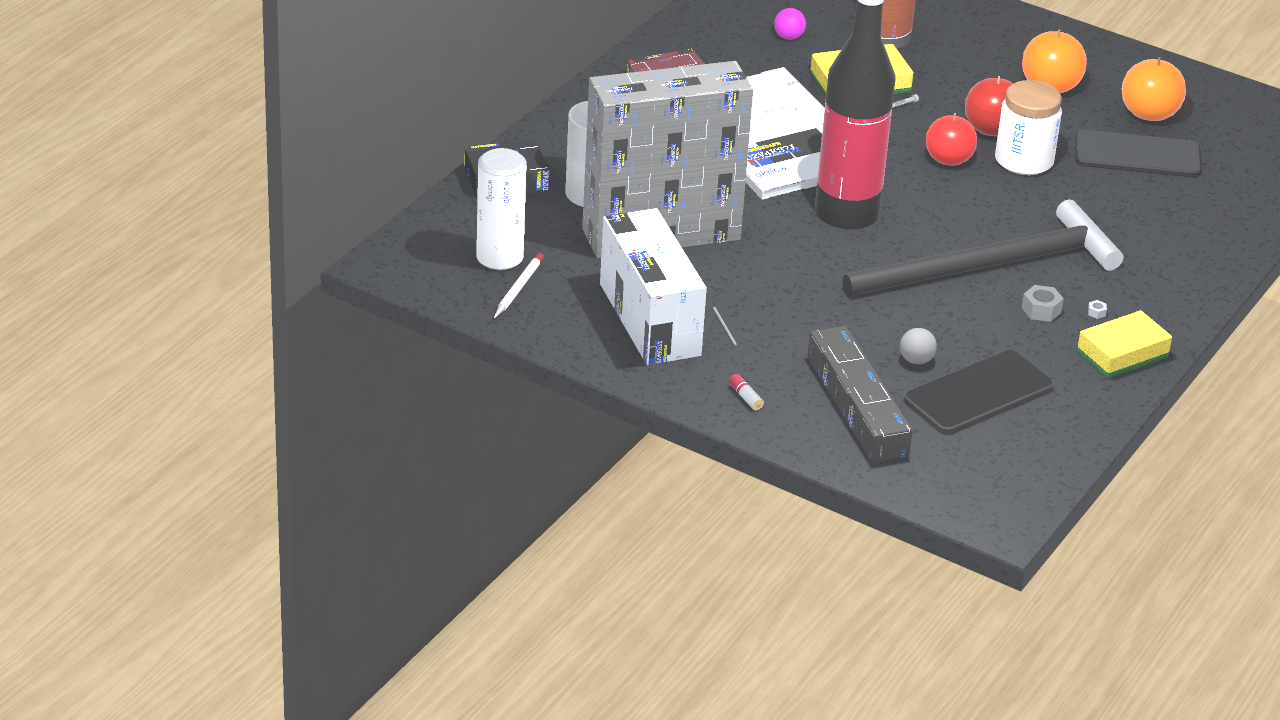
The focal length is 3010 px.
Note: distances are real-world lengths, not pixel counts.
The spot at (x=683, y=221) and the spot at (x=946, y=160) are 0.4 m apart.
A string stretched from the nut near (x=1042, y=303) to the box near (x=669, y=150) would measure 0.4 m.
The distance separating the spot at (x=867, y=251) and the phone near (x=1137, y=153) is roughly 0.4 m.
